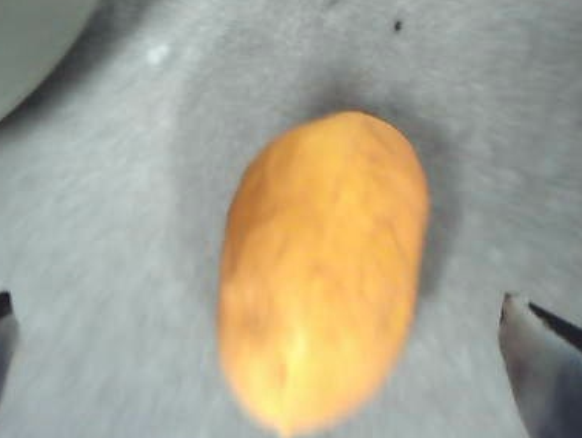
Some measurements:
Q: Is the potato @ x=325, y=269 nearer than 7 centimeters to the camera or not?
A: no
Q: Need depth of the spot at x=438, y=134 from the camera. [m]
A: approximately 0.241 meters
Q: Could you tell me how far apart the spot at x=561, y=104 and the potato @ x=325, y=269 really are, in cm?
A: approximately 11.4 centimeters
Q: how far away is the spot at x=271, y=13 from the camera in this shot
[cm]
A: approximately 24.7 centimeters
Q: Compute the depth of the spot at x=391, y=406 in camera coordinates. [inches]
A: approximately 9.4 inches
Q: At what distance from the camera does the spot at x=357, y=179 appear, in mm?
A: approximately 187 millimeters
